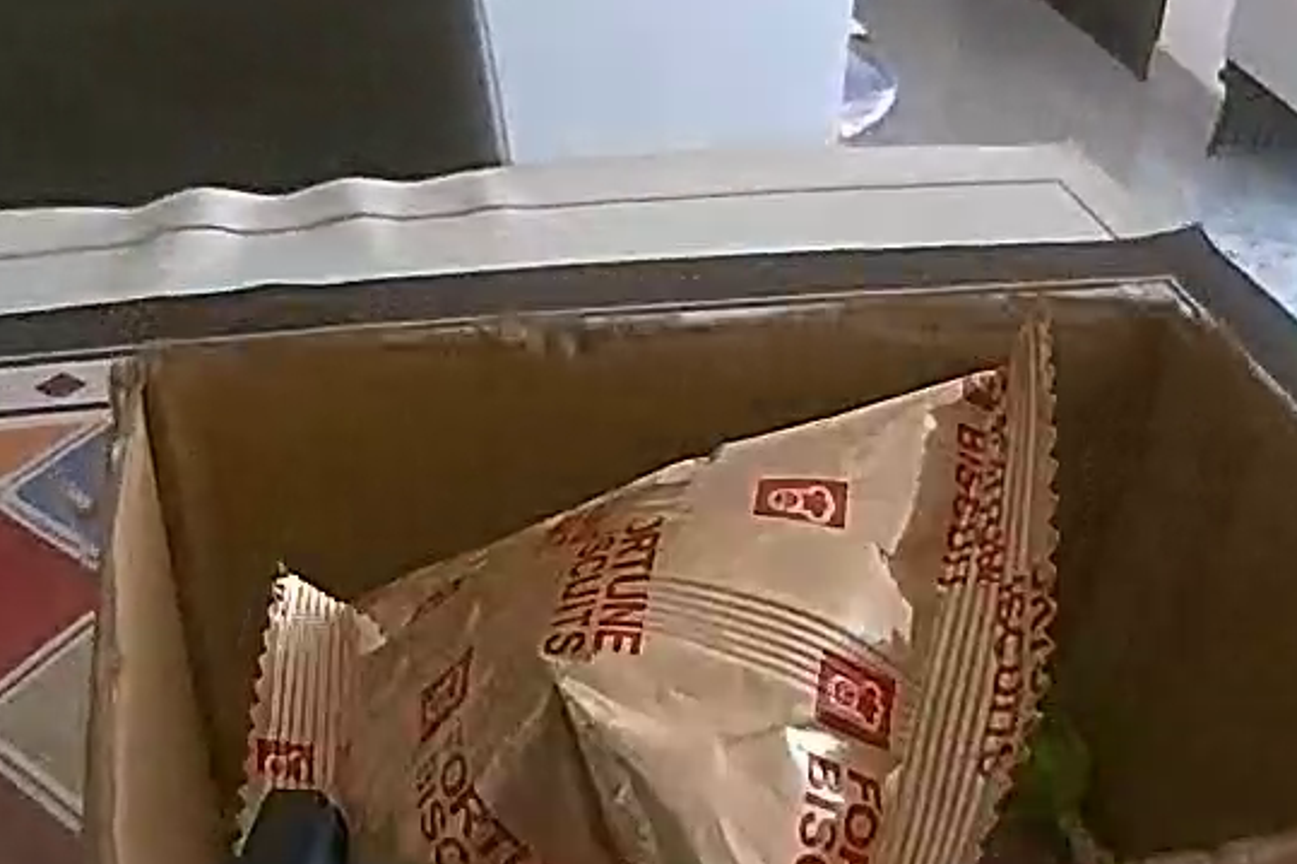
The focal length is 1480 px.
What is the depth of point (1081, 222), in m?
0.680
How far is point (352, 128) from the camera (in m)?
0.691
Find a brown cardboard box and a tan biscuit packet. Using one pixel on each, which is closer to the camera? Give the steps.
Brown cardboard box: pixel (227, 439), depth ≈ 29.2 cm
Tan biscuit packet: pixel (655, 766), depth ≈ 9.3 cm
Comparison: 9.3 < 29.2
Closer to the camera: tan biscuit packet
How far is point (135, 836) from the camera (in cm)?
20.3
